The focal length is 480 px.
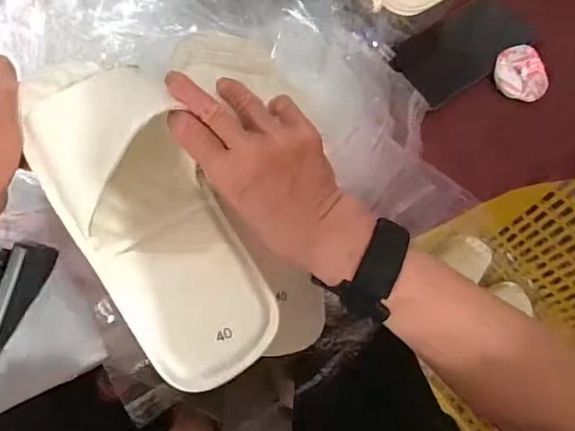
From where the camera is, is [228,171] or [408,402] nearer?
[228,171]

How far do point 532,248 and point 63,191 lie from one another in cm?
107.4

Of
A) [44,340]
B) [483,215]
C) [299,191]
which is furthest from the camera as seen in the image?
[483,215]

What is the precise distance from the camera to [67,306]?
381 millimetres

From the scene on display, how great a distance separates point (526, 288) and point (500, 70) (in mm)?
898

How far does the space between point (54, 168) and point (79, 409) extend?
0.297m

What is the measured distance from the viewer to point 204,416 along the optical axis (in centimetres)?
99.2

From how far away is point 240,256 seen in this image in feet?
1.068

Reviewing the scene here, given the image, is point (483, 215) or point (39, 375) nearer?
point (39, 375)

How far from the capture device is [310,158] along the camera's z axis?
0.298 metres

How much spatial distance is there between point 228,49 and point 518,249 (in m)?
0.974

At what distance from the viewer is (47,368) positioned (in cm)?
36.4

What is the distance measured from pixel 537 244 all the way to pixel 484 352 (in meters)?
0.924

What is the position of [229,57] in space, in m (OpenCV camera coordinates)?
(-0.053, -0.144, 0.430)

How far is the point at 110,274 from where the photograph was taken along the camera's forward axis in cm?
31.3

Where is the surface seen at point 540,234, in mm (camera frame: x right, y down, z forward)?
(545, 39, 1067)

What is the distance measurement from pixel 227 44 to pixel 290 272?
21.8 centimetres

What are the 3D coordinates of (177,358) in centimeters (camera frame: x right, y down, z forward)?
(-6.8, 8.9, 30.0)

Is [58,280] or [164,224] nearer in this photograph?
[164,224]

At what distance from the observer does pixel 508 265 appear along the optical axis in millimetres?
1211

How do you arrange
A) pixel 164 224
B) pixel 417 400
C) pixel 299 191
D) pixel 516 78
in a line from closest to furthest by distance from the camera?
1. pixel 299 191
2. pixel 164 224
3. pixel 516 78
4. pixel 417 400

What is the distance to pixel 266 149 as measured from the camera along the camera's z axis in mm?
289

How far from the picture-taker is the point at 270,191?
0.295 meters
